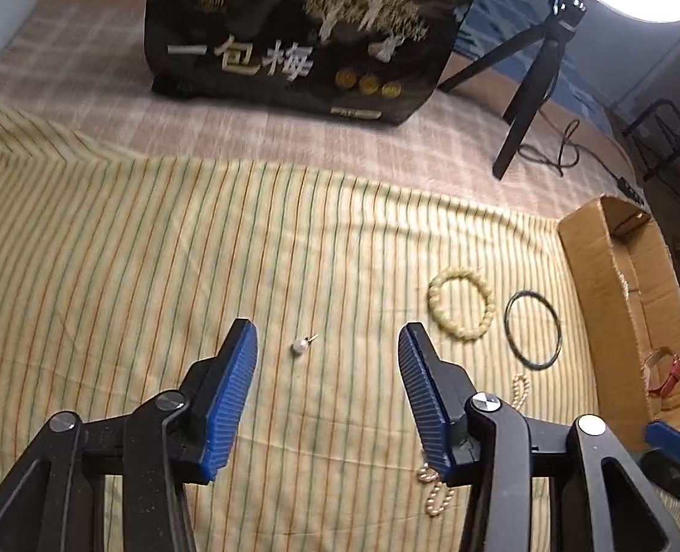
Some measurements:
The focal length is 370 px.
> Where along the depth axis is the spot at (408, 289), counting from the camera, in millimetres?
261 millimetres or so.
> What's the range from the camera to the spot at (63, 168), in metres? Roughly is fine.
I'd say 0.20 metres.
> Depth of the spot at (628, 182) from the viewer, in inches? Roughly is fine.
It's about 20 inches away.
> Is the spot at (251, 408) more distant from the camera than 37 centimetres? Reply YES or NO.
NO
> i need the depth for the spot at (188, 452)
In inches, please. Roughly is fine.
Approximately 3 inches.
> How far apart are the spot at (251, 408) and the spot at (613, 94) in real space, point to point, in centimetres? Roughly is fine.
About 237 centimetres apart.
